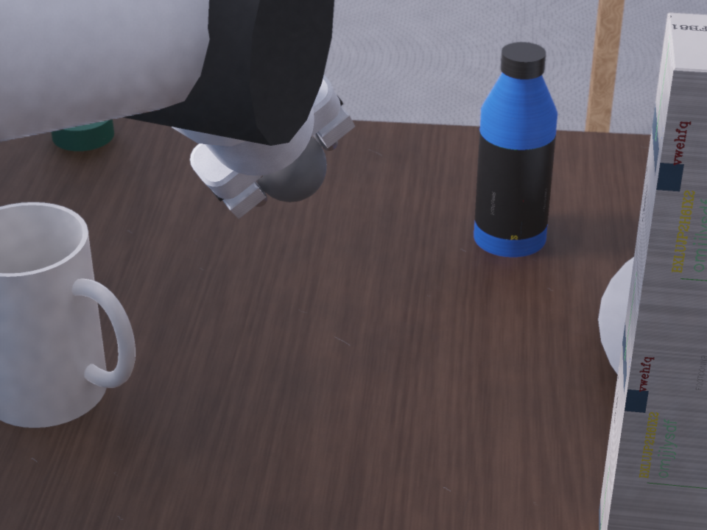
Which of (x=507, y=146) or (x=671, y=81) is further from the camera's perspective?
(x=507, y=146)

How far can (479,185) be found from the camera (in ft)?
3.276

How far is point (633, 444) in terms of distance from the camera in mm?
698

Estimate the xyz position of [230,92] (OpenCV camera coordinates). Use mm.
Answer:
(-49, -69, 562)

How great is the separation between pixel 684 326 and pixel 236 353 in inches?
13.94

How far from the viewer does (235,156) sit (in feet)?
2.312

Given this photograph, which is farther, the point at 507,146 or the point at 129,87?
the point at 507,146

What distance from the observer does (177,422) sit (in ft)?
2.839

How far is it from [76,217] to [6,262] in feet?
0.207

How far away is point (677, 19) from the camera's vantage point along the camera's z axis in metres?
0.618

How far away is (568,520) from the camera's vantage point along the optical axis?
2.615 feet

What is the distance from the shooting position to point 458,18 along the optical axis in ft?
9.921

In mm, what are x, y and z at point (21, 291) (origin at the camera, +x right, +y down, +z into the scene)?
(-189, 15, 803)

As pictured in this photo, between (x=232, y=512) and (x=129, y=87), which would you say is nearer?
(x=129, y=87)

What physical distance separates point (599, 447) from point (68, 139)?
1.691ft

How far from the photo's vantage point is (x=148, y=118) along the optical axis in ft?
1.977

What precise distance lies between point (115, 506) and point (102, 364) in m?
0.107
